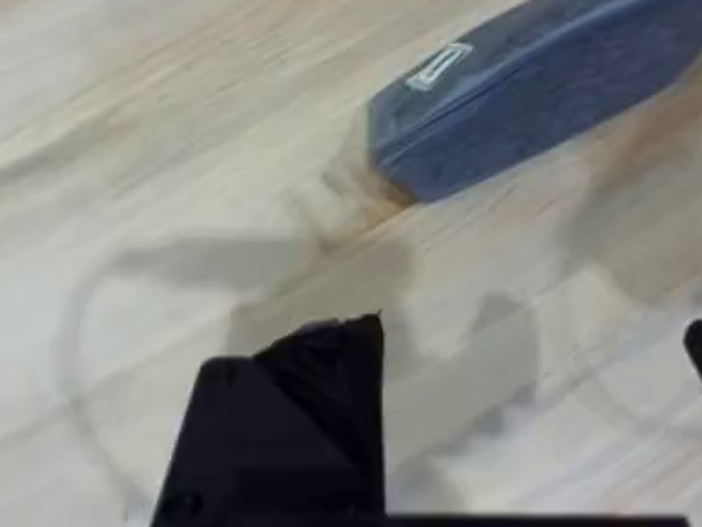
depth of the spot at pixel (130, 496) 39.3 cm
From the camera's point of view, is the spot at pixel (146, 93) more than 25 cm away? (Y/N) Y
which one is more distant the spot at pixel (458, 77) or the spot at pixel (699, 155) the spot at pixel (699, 155)
distance from camera to the spot at pixel (471, 447)? 41.7 cm
How far apart, point to point, are the spot at pixel (363, 154) and the spot at pixel (699, 155)? 23.2 cm
How far away from the viewer does the spot at pixel (97, 139) sit? 40.2 cm
